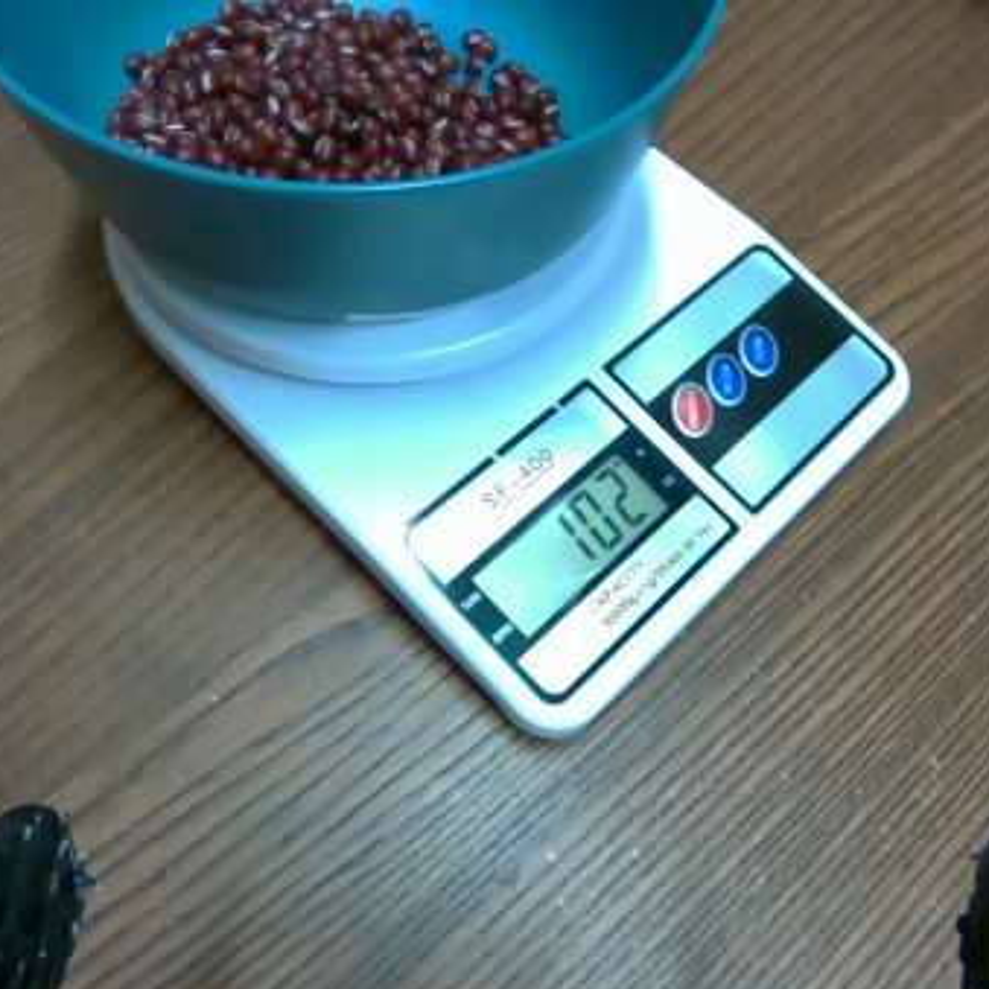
Q: From the tips of the fingers, how far forward along the approach axis is the teal bowl at (348, 249)?
A. 54.2 centimetres
B. 25.2 centimetres
C. 5.4 centimetres
D. 11.7 centimetres
A: D
Q: If I wanted my jaws lined up with the white scale at (555, 441), how far would I slide sideways in centimetres?
A: Right 0.3 centimetres.
Q: To aim straight at the teal bowl at (348, 249), how far up or down in the gripper frame should the gripper travel?
A. up 4.0 centimetres
B. down 4.0 centimetres
A: A
Q: Left or right: which way must the jaws travel to line up with the teal bowl at (348, 249)?
A. right
B. left
A: B
Q: Along the direction of approach, how far does the white scale at (555, 441) lie ahead of the tips?
A. 9.8 centimetres
B. 15.5 centimetres
C. 3.9 centimetres
D. 6.1 centimetres
A: B
